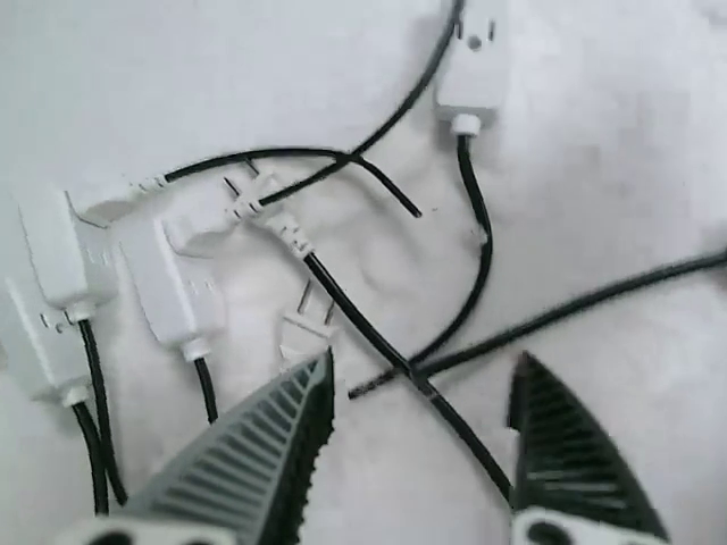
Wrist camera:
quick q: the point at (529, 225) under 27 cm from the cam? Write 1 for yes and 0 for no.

1

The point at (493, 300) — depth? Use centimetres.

21 cm

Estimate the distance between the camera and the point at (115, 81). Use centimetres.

24 cm

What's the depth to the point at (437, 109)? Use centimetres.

20 cm

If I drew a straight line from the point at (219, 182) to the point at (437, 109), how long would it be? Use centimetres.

10 cm

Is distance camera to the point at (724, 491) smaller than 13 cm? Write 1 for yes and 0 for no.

0

